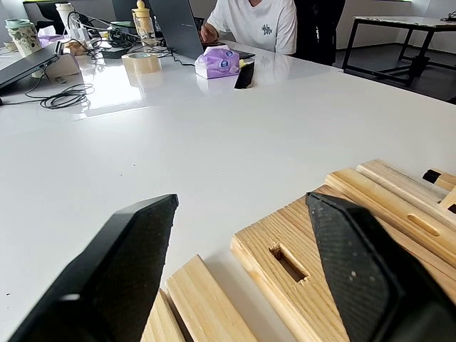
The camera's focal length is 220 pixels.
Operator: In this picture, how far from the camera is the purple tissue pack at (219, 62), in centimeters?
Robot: Looks like 65.1 centimeters.
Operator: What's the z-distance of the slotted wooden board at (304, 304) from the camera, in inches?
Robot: Maybe 6.2 inches.
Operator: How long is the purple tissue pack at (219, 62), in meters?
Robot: 0.139 meters, roughly.
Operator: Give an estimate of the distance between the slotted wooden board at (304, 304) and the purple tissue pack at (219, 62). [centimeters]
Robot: Around 67.9 centimeters.
